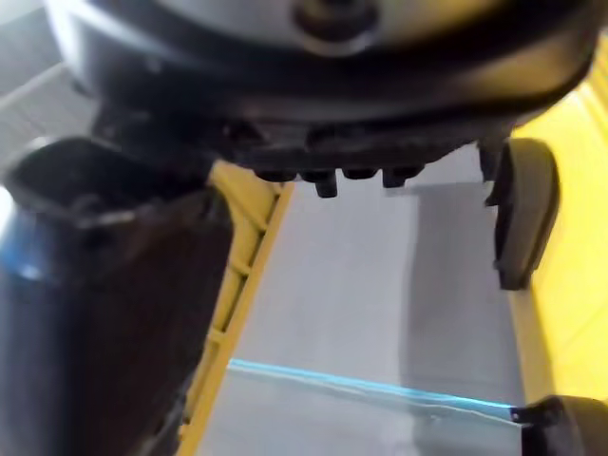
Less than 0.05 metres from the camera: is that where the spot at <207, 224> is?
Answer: nope
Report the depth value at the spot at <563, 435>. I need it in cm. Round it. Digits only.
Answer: 17
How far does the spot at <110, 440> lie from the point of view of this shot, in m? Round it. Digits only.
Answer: 0.06
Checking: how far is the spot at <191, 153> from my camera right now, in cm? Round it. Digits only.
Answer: 6
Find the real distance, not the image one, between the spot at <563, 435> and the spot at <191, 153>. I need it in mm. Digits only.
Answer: 249
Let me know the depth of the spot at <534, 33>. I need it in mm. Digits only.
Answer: 45
